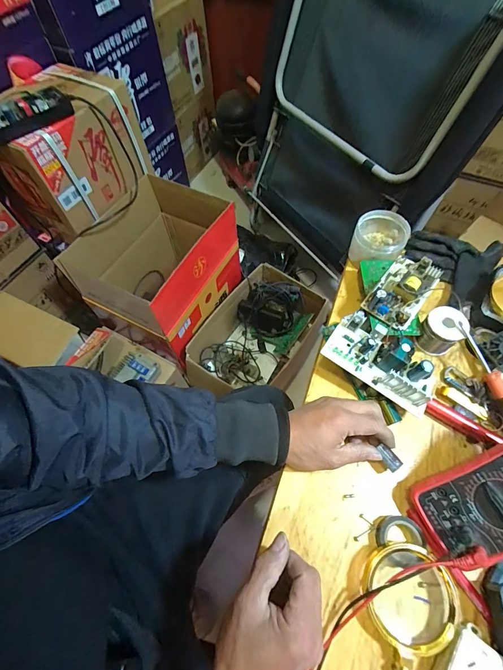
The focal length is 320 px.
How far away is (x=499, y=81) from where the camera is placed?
0.509 metres

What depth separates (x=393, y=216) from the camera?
1.718 feet

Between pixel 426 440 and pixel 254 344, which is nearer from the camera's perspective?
pixel 426 440

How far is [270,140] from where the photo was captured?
0.963 meters

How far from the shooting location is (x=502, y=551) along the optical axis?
30.6 cm

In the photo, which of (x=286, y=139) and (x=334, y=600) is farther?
(x=286, y=139)

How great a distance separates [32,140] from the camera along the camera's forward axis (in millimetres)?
627

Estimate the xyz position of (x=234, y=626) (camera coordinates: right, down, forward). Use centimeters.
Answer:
(-1.5, 25.6, 27.9)

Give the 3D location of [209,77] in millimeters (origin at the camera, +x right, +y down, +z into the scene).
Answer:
(-165, -1012, 1243)

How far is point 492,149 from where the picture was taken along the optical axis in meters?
0.925

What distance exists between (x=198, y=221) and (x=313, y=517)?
85.7 centimetres

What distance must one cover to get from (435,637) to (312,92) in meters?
1.168

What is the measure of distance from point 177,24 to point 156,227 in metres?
0.701

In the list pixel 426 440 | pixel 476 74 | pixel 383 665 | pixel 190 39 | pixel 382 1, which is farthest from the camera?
pixel 190 39

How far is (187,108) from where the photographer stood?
49.73 inches

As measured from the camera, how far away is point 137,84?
96.5 cm

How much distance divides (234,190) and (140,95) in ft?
1.981

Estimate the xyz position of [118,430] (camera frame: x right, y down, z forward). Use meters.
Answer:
(-0.136, 0.099, 0.326)

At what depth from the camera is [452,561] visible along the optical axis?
305 millimetres

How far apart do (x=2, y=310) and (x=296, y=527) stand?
0.865 metres

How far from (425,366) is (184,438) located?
12.01 inches

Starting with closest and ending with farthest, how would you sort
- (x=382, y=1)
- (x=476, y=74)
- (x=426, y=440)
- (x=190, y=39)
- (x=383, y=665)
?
(x=383, y=665) < (x=426, y=440) < (x=476, y=74) < (x=382, y=1) < (x=190, y=39)

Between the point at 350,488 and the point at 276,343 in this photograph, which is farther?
the point at 276,343
